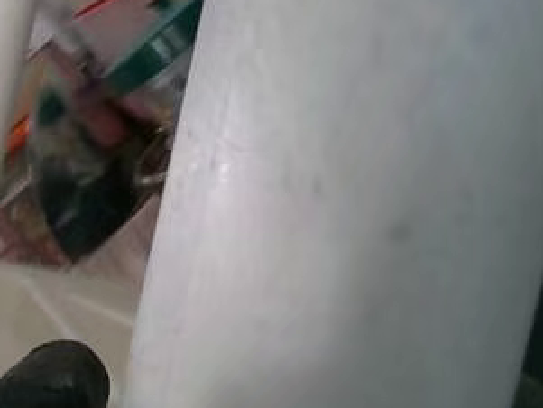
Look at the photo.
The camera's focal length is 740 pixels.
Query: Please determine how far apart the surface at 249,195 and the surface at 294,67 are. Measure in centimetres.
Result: 1.2 centimetres.
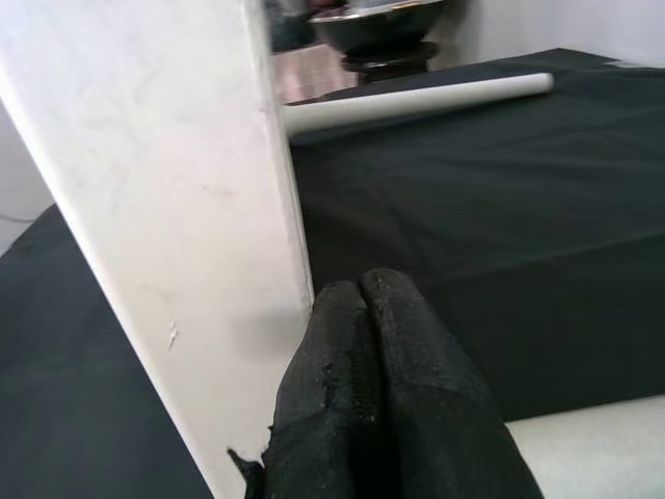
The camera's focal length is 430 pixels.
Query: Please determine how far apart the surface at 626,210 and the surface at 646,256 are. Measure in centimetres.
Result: 6.2 centimetres.
